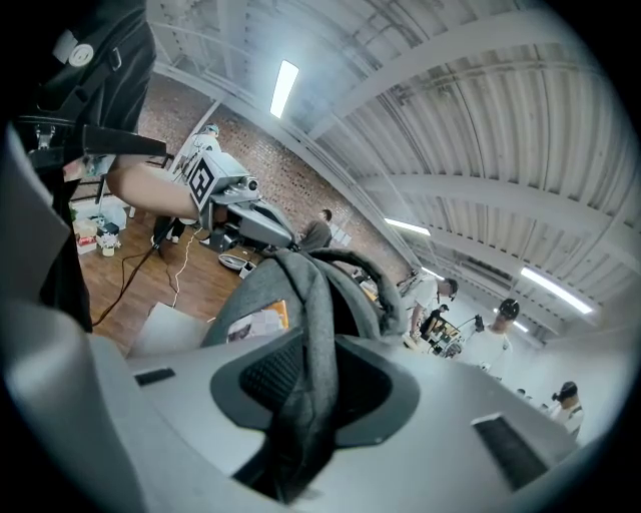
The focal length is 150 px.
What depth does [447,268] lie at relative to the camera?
11.850ft

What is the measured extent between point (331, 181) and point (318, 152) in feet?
2.413

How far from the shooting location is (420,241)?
12.608 feet

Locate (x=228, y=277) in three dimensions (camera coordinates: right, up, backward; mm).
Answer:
(-1320, -326, -1992)

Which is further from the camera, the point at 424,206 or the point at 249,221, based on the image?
the point at 424,206

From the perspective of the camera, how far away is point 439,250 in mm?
3617

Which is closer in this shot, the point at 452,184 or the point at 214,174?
the point at 214,174

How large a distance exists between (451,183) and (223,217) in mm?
2530

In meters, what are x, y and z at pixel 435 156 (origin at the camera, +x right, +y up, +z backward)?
(1.555, 1.322, -1.540)

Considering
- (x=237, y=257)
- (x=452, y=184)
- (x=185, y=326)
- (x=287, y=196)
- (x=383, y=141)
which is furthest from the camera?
(x=287, y=196)

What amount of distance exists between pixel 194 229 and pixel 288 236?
325.3 centimetres

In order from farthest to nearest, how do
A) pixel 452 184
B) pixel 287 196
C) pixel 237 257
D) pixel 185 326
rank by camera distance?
pixel 287 196, pixel 237 257, pixel 452 184, pixel 185 326

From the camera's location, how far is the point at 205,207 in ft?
0.613

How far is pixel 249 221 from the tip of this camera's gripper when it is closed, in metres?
0.164

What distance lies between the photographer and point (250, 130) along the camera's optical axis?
7.937 ft

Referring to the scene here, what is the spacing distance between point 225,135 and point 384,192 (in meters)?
3.613

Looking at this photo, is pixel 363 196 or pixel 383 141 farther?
pixel 363 196

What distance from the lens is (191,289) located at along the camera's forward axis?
137.5cm

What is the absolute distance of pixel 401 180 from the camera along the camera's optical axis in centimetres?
234.7

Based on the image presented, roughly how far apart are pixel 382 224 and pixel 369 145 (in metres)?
2.385

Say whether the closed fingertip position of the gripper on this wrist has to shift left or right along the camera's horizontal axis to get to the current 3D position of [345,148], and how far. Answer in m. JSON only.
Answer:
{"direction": "right", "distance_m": 0.525}

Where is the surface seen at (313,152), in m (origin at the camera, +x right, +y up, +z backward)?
(-0.130, 2.211, -2.930)

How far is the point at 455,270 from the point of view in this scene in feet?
10.807

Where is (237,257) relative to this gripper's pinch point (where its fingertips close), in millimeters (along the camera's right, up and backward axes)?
(-1551, 6, -2564)

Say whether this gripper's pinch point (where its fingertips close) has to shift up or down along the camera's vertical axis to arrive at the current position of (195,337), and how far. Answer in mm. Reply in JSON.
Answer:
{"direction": "down", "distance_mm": 201}

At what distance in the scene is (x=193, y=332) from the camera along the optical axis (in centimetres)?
36.2

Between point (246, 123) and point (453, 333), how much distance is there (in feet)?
24.248
